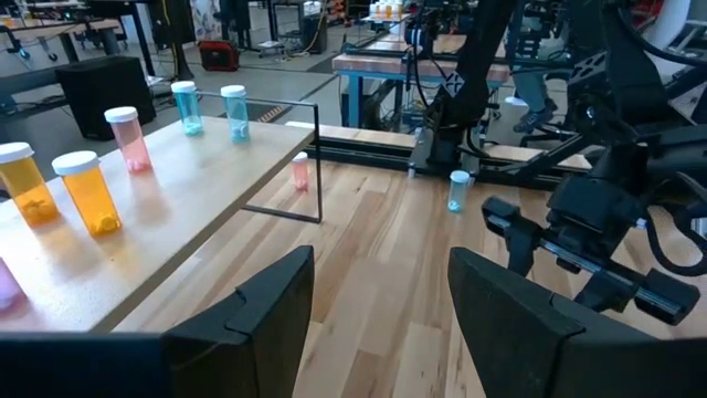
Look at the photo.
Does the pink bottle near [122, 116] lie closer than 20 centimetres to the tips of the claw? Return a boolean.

False

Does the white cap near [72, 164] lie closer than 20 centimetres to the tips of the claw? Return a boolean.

False

